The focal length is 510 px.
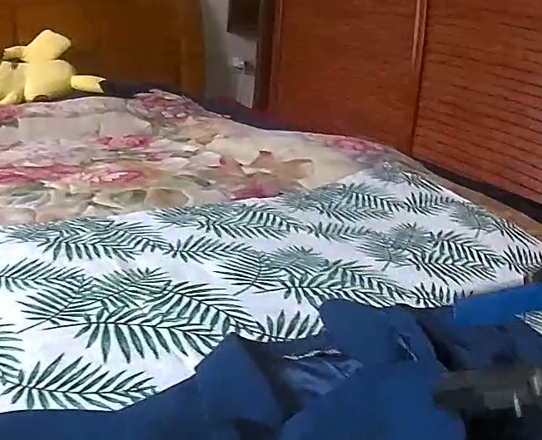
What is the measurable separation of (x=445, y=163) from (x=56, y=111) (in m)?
1.095

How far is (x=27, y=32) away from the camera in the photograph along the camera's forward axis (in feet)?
5.306

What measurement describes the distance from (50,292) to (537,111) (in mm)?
998

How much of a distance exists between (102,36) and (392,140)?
1.121 m

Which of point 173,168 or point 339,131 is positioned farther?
point 339,131

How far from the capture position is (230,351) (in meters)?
0.344

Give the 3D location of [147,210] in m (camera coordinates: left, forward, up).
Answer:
(0.174, 0.718, 0.016)

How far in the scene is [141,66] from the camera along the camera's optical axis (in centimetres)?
187.4

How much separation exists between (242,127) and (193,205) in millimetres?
693

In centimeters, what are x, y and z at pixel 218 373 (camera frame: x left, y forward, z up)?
(3.4, 32.7, -10.2)

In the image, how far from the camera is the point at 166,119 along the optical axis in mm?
1546

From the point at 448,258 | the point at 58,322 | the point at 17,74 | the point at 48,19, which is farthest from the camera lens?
the point at 48,19

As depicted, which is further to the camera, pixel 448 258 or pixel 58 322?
pixel 448 258

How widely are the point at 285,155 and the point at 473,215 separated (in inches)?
16.21

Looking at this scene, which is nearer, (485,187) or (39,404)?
(39,404)

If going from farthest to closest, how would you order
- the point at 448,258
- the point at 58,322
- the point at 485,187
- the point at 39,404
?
the point at 485,187 → the point at 448,258 → the point at 58,322 → the point at 39,404

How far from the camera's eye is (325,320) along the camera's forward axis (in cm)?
42.7

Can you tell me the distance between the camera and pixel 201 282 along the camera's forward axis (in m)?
0.507

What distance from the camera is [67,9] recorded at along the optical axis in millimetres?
1693

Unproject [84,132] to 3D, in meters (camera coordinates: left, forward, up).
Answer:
(0.499, 1.344, 0.261)

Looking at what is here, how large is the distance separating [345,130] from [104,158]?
0.743 m

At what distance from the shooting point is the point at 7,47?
158.2 centimetres

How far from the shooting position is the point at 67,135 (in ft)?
4.332
